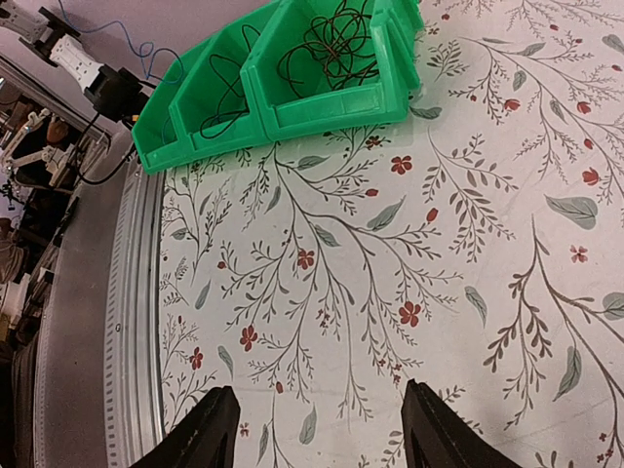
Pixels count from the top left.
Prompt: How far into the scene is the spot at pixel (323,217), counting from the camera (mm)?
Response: 246 millimeters, roughly.

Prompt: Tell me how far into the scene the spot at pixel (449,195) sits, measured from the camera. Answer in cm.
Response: The spot at pixel (449,195) sits about 19.6 centimeters away.

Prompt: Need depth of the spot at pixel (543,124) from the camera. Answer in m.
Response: That's 0.175 meters.

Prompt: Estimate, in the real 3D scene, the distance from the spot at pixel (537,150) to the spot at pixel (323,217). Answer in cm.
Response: About 15.8 centimeters.

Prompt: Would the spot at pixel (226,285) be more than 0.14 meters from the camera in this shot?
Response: yes

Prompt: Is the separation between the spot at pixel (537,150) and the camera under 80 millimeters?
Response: no

